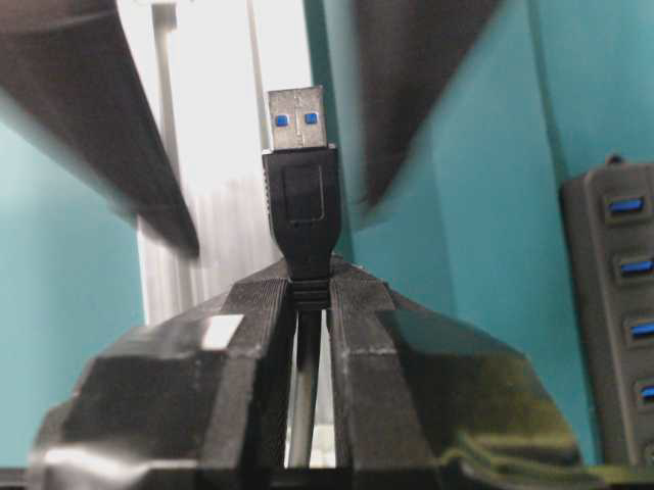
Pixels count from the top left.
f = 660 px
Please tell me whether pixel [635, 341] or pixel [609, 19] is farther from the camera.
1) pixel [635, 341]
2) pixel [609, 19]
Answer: 2
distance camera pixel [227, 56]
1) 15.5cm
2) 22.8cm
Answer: 2
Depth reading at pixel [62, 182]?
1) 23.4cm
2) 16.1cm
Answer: 1
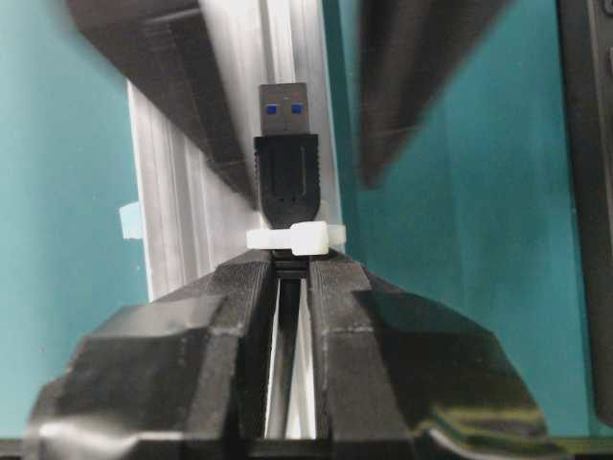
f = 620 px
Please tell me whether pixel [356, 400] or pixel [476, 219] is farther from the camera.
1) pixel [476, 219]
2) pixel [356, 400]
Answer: 1
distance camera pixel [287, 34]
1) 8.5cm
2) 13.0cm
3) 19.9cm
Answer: 3
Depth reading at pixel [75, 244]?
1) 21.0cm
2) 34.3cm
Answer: 1
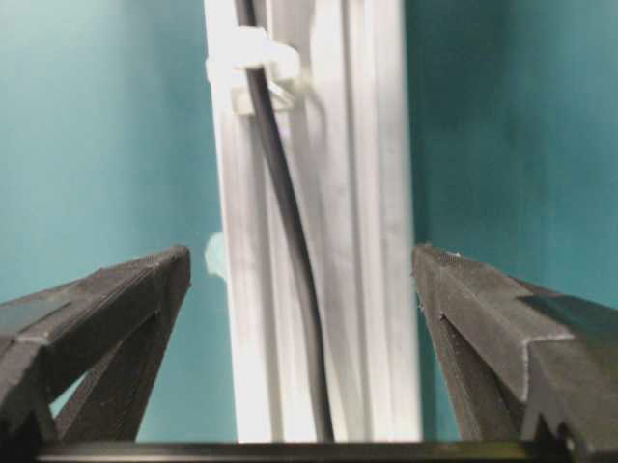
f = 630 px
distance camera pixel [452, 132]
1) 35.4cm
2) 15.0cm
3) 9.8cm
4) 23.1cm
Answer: 4
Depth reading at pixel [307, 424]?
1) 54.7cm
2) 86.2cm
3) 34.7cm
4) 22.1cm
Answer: 4
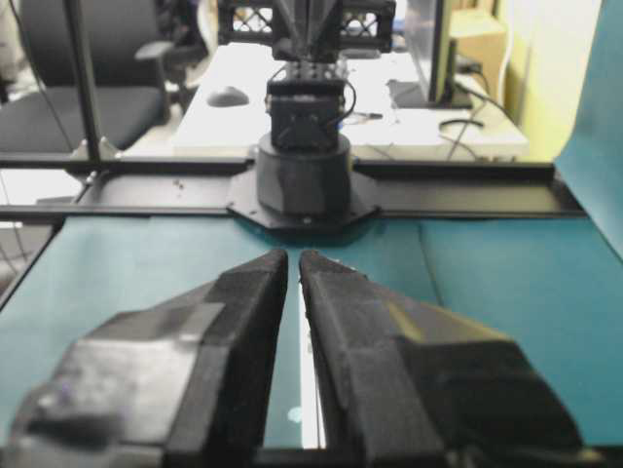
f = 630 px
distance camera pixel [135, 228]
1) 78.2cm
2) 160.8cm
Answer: 1
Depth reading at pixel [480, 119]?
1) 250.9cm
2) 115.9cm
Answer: 2
